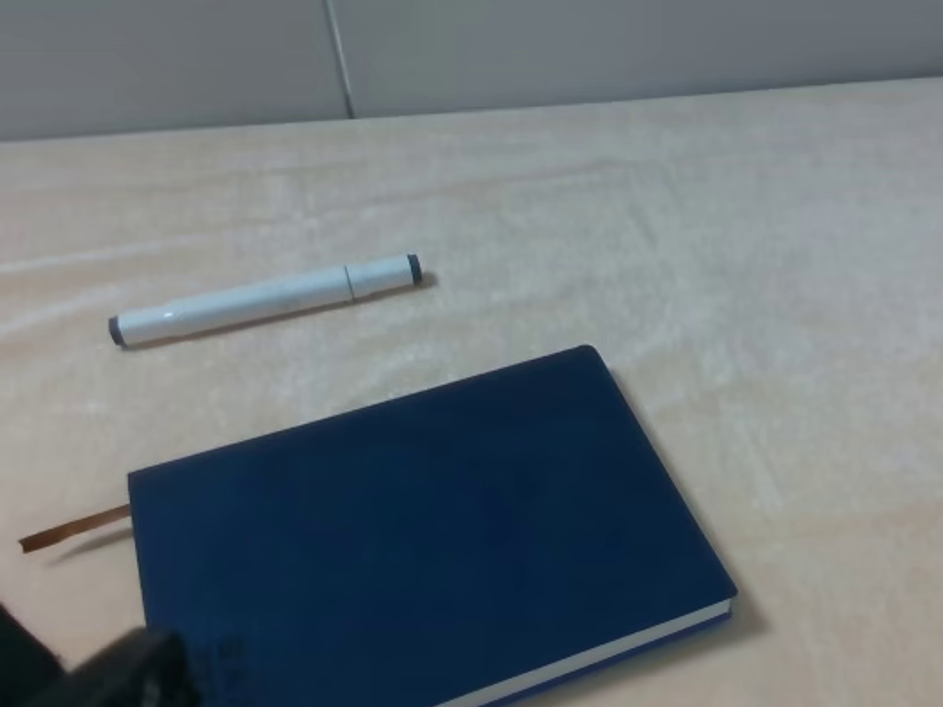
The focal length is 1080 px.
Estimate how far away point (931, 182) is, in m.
0.596
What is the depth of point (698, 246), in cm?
56.5
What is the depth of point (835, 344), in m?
0.516
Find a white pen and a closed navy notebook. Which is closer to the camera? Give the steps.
White pen: at (267, 300), depth ≈ 52.4 cm
Closed navy notebook: at (429, 547), depth ≈ 42.1 cm
Comparison: 42.1 < 52.4
Closer to the camera: closed navy notebook
